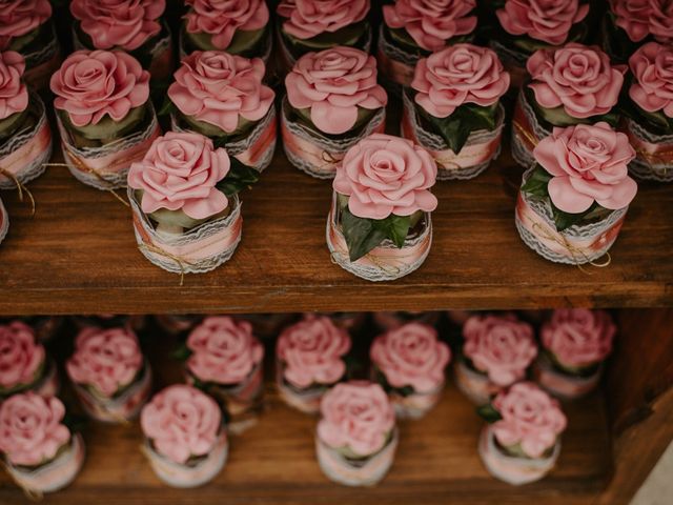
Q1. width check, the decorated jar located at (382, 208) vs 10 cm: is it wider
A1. no

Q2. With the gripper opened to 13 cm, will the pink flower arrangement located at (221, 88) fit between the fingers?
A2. yes

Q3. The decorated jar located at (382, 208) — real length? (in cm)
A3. 8.8 cm

